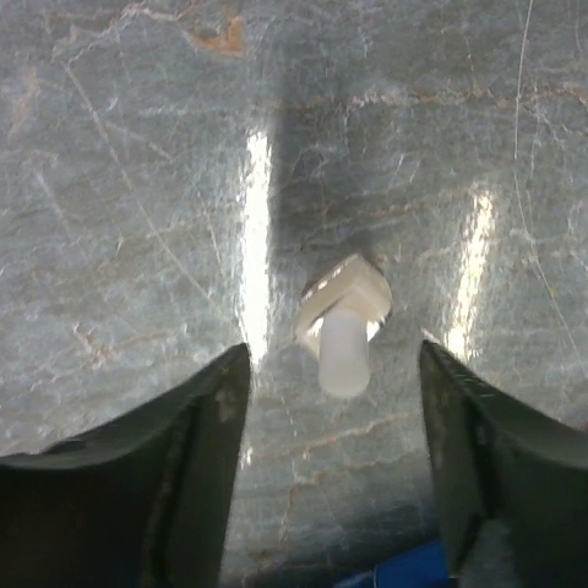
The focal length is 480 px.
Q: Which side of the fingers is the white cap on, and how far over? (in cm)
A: 0.3 cm to the right
